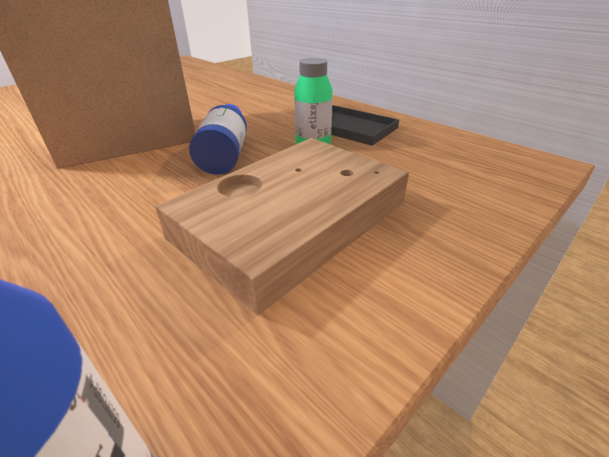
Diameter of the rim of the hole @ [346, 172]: 12 millimetres
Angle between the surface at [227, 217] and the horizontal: 0 degrees
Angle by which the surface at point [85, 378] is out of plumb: 0 degrees
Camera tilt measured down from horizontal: 37 degrees
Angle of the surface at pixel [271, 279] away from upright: 0 degrees
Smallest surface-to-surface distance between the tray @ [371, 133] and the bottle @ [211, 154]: 80 millimetres
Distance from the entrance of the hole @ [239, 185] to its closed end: 9 millimetres
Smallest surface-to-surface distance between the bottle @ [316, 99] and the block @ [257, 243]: 37 millimetres
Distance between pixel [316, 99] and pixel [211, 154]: 127 millimetres
